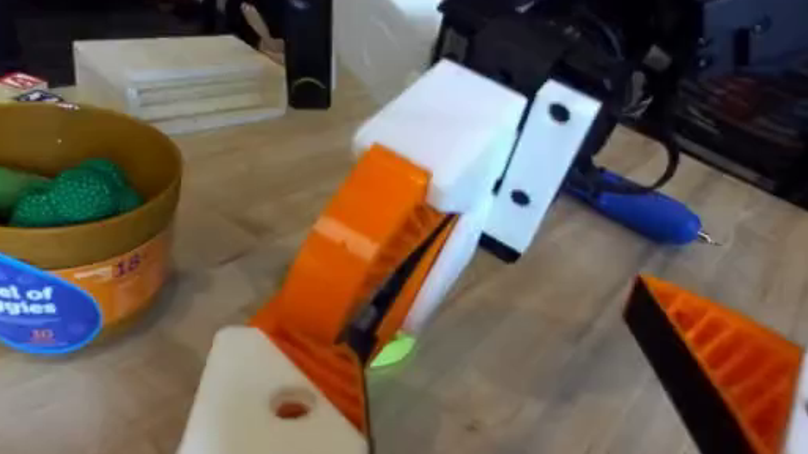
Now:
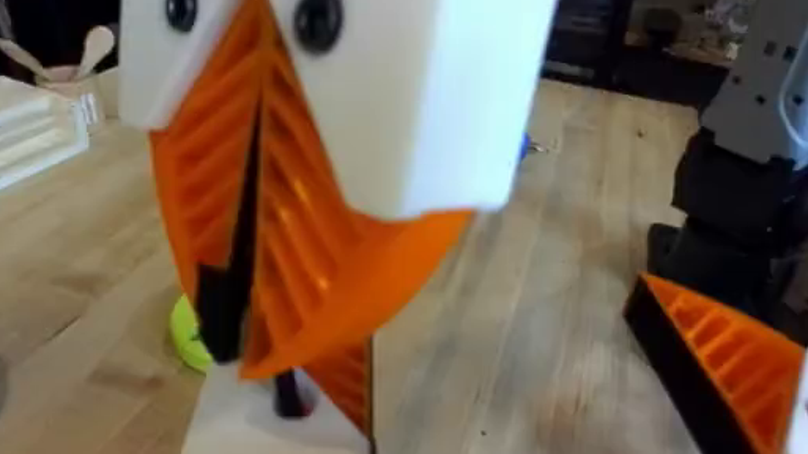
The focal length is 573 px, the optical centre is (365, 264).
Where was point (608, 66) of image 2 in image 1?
[792, 182]
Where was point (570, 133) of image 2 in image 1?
[744, 234]
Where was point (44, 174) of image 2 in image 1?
[242, 127]
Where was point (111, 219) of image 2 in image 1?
[288, 182]
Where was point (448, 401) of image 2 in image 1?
[557, 446]
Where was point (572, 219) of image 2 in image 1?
hidden
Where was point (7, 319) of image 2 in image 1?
[187, 237]
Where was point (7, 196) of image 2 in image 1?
[208, 136]
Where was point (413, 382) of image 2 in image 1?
[526, 416]
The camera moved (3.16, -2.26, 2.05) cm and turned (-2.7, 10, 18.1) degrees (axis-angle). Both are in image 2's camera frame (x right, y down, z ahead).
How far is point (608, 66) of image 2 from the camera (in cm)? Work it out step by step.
In image 1: (792, 182)
Lens distortion: small
Corrected for the turn = (792, 182) rotated by (2.7, -10, -18.1) degrees = (614, 61)
Shift in x = 614 - 608 = 6 px, too small to triangulate
Depth by eye: about 181.3 cm
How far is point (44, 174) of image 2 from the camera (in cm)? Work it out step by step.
In image 1: (242, 127)
Lens distortion: small
Corrected for the turn = (242, 127) rotated by (2.7, -10, -18.1) degrees = (87, 154)
Shift in x = 87 - 44 = 43 px
Pixels from centre = 87 - 365 = -278 px
Depth = (focal length * move right - pixels from centre * move ahead) / shift = (573 * 3.16 - (-278) * 2.05) / 43 = (1810.68 - (-569.9)) / 43 = 2380.58 / 43 = 55.4 cm
